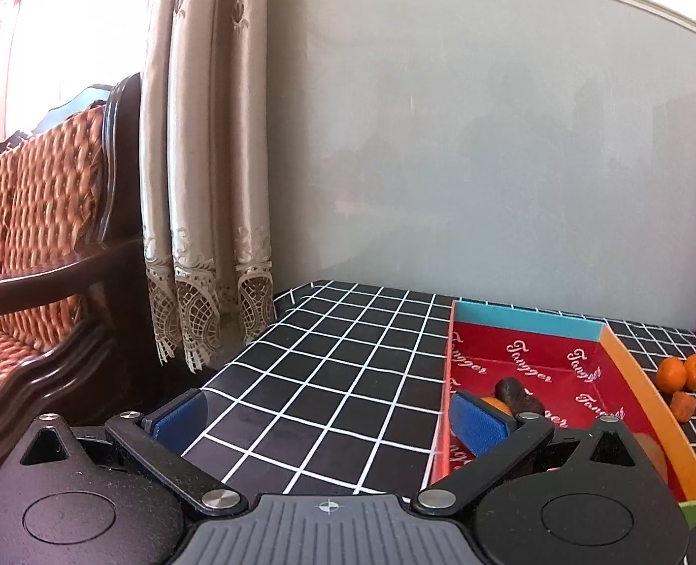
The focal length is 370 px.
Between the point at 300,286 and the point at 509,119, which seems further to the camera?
the point at 300,286

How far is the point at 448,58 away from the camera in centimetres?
47.1

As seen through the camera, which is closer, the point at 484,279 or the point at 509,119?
the point at 509,119

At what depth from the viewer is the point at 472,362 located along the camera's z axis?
0.342m

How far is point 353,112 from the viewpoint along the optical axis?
0.539 meters

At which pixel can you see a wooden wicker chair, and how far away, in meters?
(19, 260), 0.614 meters

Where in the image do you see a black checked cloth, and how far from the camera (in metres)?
[340,359], 0.351 metres

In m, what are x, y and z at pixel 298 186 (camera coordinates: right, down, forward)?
(-0.082, -0.162, 0.601)

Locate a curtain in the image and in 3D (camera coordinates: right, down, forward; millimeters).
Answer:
(202, 186), at (-212, -143, 498)

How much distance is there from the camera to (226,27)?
45.6cm

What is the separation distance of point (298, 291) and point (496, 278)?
31.6 cm

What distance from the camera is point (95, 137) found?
0.528 meters

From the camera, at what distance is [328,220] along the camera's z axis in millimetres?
601

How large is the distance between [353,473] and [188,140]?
47.2cm

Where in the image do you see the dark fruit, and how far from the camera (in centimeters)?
[514, 393], 24.0 centimeters

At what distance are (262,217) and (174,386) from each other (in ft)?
1.120

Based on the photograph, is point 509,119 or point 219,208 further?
point 219,208

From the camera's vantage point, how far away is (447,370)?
22.4 cm

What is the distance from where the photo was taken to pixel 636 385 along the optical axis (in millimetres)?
221

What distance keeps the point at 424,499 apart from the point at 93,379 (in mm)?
648

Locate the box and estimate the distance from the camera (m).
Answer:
(625,359), 0.249 m

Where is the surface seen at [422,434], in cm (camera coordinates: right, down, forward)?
(5.6, 11.0, 24.8)
